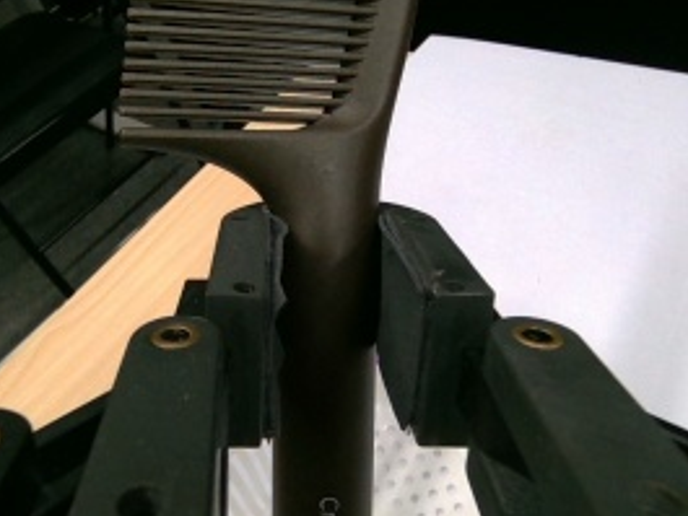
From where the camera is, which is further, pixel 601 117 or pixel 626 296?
pixel 601 117

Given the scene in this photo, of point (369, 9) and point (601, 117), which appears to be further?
point (601, 117)

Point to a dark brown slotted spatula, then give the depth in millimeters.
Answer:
(325, 175), 98 millimeters

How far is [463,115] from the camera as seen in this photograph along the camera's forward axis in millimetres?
418

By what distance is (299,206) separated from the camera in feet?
0.324

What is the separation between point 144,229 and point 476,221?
0.766 feet

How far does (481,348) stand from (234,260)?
0.038 metres

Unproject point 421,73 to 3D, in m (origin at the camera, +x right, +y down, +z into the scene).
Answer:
(0.061, -0.147, 0.456)

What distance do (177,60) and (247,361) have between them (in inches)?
2.15

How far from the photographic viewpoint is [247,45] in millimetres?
98

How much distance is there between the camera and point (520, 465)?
7.1cm

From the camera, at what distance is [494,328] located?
0.256ft

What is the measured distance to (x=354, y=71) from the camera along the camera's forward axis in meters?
0.100

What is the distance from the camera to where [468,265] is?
89 mm

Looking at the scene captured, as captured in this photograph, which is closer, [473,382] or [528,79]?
[473,382]

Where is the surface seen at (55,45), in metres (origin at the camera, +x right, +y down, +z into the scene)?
(-0.555, -0.411, 1.027)

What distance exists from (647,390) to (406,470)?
0.392ft

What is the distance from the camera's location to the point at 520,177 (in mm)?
372
